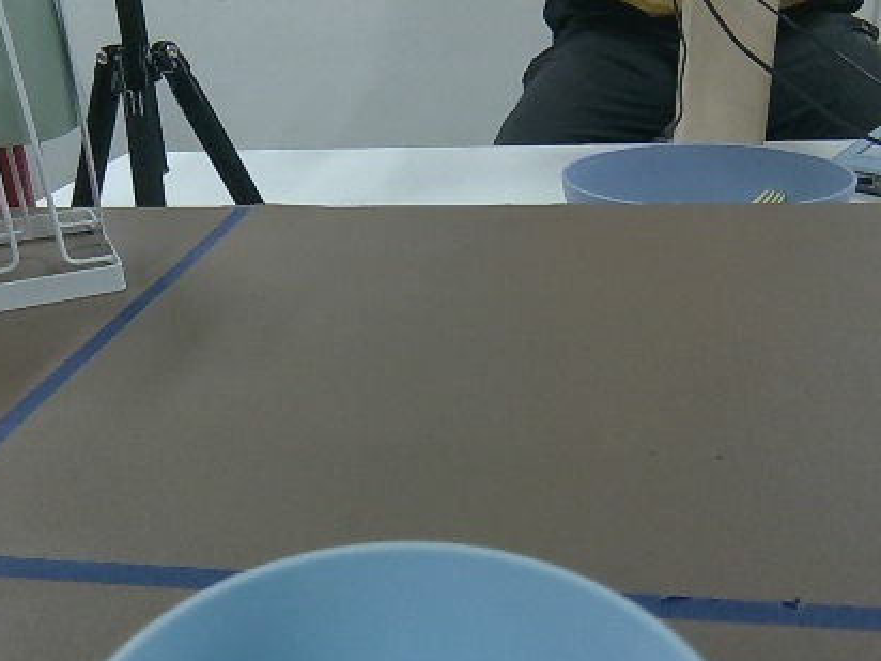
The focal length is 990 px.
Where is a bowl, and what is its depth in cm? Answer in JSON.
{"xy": [657, 174], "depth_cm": 77.4}
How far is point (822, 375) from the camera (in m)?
0.383
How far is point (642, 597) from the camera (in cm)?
26.8
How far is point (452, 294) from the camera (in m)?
0.485
